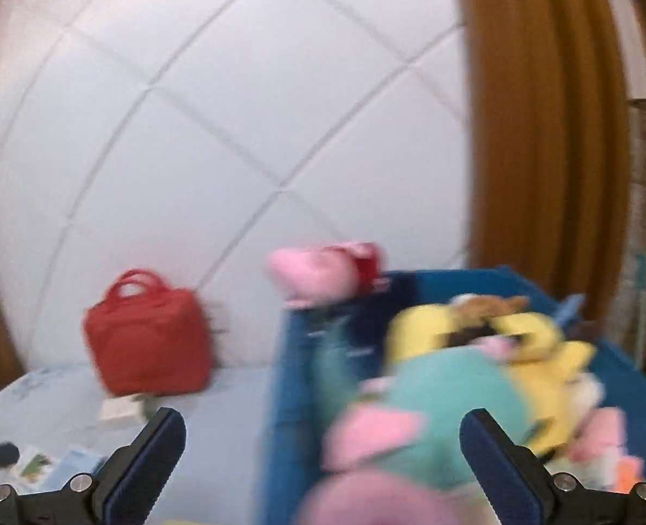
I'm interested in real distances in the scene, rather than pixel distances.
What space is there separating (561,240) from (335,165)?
55.3cm

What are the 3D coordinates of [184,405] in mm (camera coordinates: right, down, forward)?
(-311, 309, 648)

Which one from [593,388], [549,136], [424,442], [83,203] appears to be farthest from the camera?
[83,203]

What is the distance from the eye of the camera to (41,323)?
771mm

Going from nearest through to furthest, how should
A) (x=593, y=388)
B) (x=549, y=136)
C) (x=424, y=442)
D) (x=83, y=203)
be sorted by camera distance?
(x=424, y=442) → (x=593, y=388) → (x=549, y=136) → (x=83, y=203)

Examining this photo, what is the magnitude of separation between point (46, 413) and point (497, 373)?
956mm

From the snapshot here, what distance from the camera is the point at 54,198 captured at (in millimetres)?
682

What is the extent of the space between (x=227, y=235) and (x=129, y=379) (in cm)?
40.5

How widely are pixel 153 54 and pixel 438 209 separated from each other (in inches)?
30.62

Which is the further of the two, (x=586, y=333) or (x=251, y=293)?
(x=251, y=293)

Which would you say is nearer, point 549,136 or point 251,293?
point 549,136

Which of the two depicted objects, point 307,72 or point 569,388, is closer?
point 569,388

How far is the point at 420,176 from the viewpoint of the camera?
0.731 m

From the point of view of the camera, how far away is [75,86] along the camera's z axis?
60.2 cm

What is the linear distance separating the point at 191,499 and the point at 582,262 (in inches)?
38.88

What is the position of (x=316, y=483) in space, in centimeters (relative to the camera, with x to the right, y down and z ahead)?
(-0.4, 14.9, 19.1)

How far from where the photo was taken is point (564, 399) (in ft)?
0.759

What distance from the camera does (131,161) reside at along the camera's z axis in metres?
0.681

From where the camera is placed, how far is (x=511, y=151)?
0.614 metres

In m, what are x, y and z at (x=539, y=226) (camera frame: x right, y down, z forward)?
(0.472, -0.095, 0.624)

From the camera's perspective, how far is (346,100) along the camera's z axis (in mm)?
677

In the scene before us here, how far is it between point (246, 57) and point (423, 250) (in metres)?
0.612

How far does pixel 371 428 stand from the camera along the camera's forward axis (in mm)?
164
